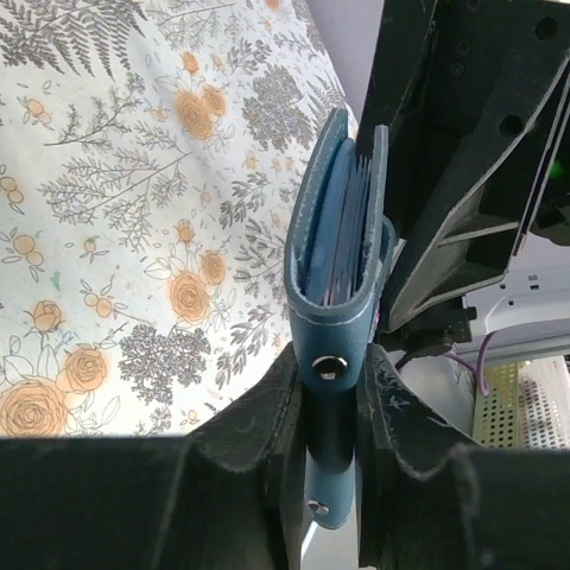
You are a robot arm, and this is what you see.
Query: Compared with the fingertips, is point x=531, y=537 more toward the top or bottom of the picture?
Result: bottom
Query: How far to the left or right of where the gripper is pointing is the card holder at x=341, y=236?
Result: right: 0.002 m
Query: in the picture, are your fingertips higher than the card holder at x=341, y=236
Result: no
